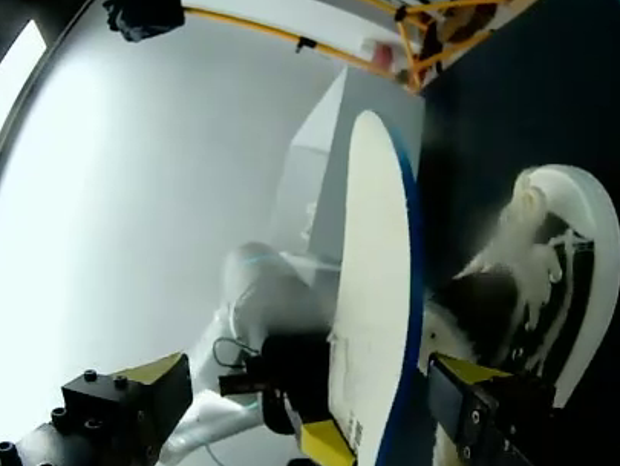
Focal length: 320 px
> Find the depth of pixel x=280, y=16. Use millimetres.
about 1830 mm
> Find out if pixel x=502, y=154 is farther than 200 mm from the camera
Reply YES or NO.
YES
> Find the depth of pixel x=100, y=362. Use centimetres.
about 129.5 cm
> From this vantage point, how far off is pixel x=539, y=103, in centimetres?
about 24.6 cm
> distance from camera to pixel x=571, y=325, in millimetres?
about 142 mm
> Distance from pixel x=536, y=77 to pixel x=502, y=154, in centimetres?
about 9.8 cm
